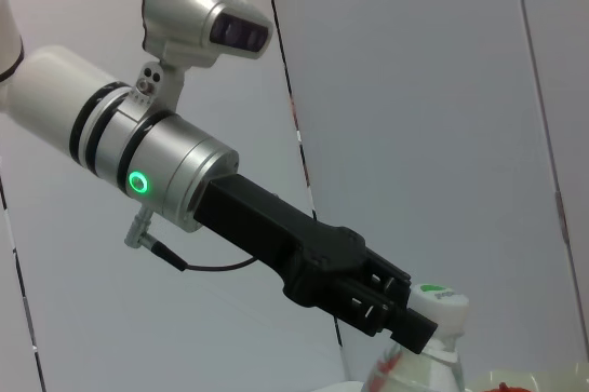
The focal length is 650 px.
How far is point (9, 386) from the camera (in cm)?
78.7
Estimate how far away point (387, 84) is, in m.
0.765
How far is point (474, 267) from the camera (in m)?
0.702
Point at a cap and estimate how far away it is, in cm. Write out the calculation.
Position in the image: (444, 307)
Edge pixels: (409, 303), (465, 317)
Size in pixels = sqrt((465 - 409)**2 + (317 - 303)**2) = 58 px
True size ~ 3.3 cm
Depth = focal length * true size / size in pixels = 650 * 3.3 / 58 = 37.0 cm
